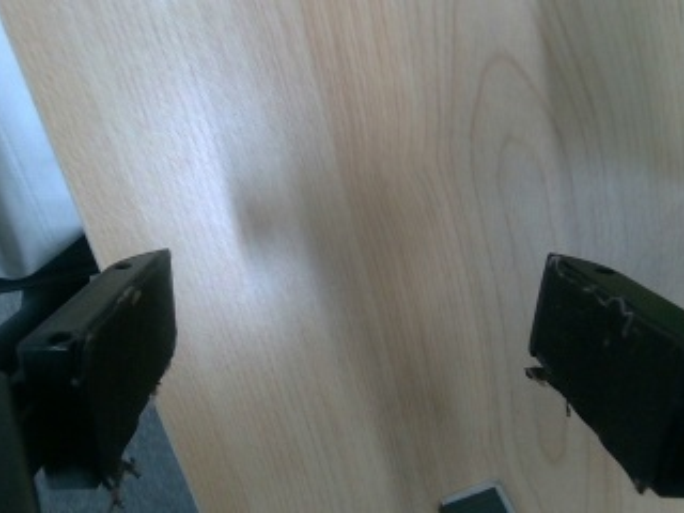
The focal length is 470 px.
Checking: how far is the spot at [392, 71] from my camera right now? The depth of the spot at [392, 71] is 12.4 cm.
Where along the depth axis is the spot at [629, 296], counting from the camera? From where the picture was taken, the spot at [629, 296] is about 7.7 cm away.
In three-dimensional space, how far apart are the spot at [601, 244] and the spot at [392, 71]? Taking depth into account, the spot at [601, 244] and the spot at [392, 71] are 7.6 cm apart.
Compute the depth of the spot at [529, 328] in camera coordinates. In camera coordinates, the spot at [529, 328] has a depth of 14.3 cm.
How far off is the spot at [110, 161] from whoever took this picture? From the viewpoint of this photo, the spot at [110, 161] is 13.0 cm away.
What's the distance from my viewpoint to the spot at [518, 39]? From the viewpoint of this photo, the spot at [518, 39] is 12.2 cm away.
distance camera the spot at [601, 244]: The depth at the spot at [601, 244] is 13.6 cm.
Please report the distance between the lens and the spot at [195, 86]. Judging by eye, the spot at [195, 86] is 12.4 cm from the camera.
